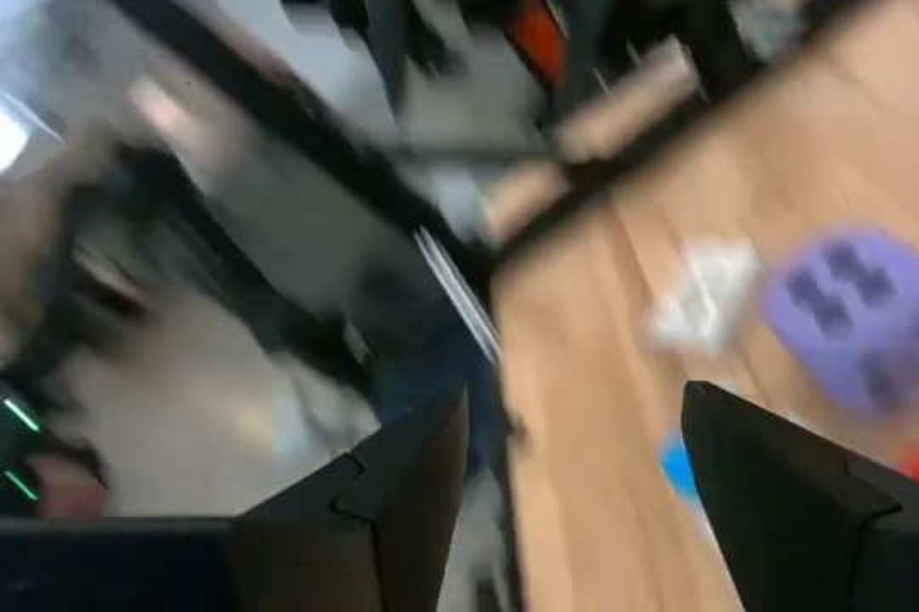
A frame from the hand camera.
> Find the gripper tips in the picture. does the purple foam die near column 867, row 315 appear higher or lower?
Higher.
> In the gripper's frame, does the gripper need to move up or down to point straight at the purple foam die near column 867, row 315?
Down.
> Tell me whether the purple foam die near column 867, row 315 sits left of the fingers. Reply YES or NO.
NO.
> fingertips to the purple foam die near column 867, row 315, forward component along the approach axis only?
16.6 cm.
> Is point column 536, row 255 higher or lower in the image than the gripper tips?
Higher.
